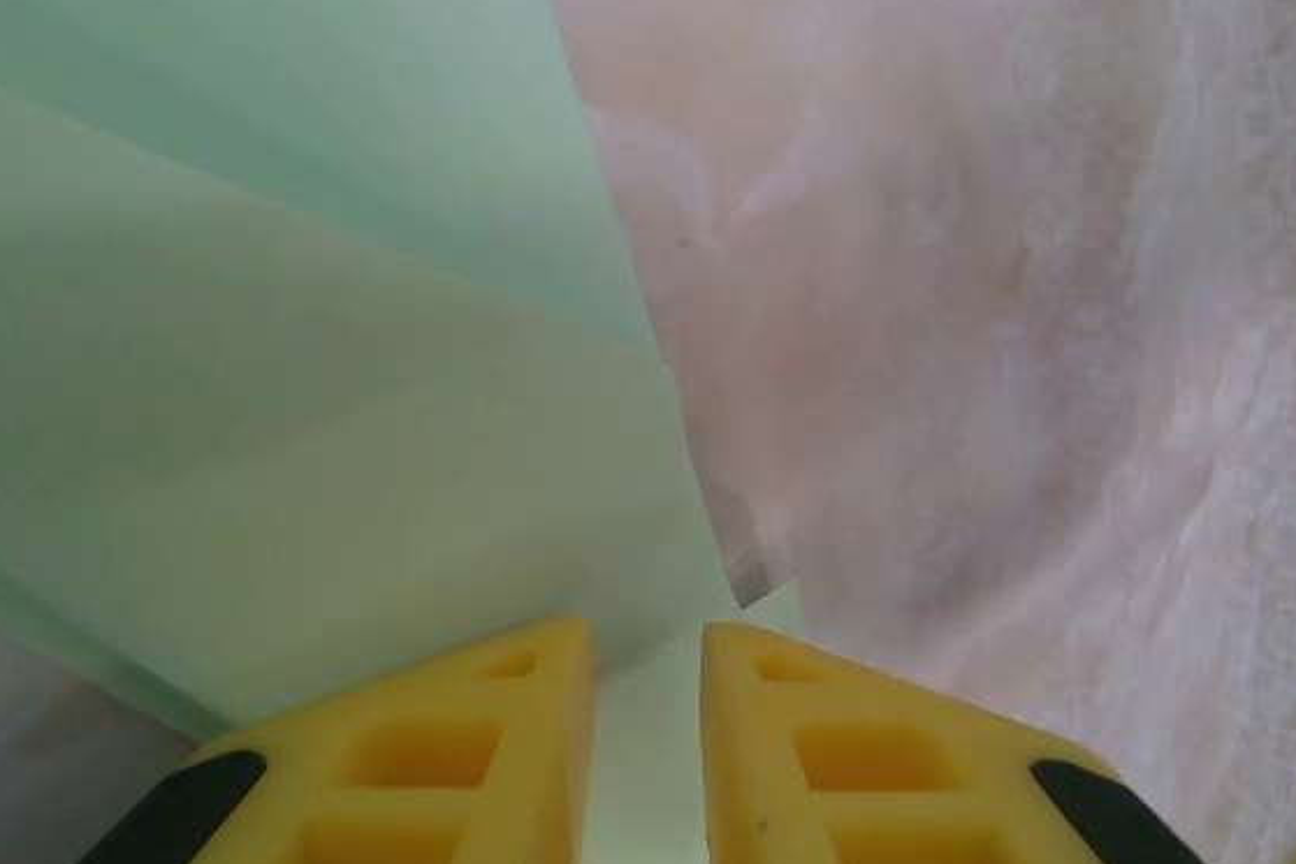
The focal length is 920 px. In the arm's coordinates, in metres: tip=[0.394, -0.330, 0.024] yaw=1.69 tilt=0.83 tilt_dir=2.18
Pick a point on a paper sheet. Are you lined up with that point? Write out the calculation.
Paper sheet: at (260, 346)
Where the gripper would land if lowered straight down: (602, 640)
Gap right in the image ≈ -0.035 m
Gap up in the image ≈ 0.034 m
Image right, in the arm's axes = (cos(yaw), sin(yaw)) = (cos(1.69), sin(1.69)) = (-0.119, 0.993)
Image up, in the arm's axes = (-sin(yaw), cos(yaw)) = (-0.993, -0.119)
Move = gap right × image right + gap up × image up = -0.035 × (-0.119, 0.993) + 0.034 × (-0.993, -0.119) = (-0.030, -0.039) m
New position = tip + move = (0.394, -0.330) + (-0.030, -0.039) = (0.364, -0.369) m
Distance to move = √((-0.030)² + (-0.039)²) = 0.049 m
Lined up (within 0.02 m)? 0.049 ≥ 0.02, so no
